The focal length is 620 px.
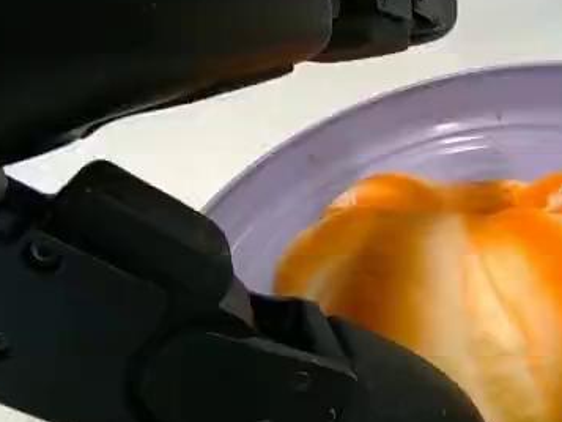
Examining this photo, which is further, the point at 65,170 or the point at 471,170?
the point at 65,170

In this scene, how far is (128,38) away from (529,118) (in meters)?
0.20

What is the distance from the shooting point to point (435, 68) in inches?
12.70

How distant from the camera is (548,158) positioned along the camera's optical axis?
21.6 centimetres

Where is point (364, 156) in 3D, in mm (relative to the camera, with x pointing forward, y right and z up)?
(254, 35, 22)

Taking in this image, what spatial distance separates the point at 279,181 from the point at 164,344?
0.549 ft

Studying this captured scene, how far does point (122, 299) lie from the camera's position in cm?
8.6

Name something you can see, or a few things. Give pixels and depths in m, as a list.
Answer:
- bread (504, 301): 0.131 m

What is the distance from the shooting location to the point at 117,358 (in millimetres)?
87

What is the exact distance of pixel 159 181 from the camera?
326 mm

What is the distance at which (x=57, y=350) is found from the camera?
0.09m

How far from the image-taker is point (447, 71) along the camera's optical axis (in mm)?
316

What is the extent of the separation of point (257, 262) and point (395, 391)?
13.4 centimetres

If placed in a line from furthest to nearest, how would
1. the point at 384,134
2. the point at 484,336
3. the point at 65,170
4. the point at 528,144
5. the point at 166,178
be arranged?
1. the point at 65,170
2. the point at 166,178
3. the point at 384,134
4. the point at 528,144
5. the point at 484,336

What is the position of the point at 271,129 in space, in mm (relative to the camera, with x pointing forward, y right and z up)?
(330, -4, 43)

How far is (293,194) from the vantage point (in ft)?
0.82

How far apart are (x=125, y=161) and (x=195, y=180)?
0.06 metres

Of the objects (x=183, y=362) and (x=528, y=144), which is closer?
(x=183, y=362)
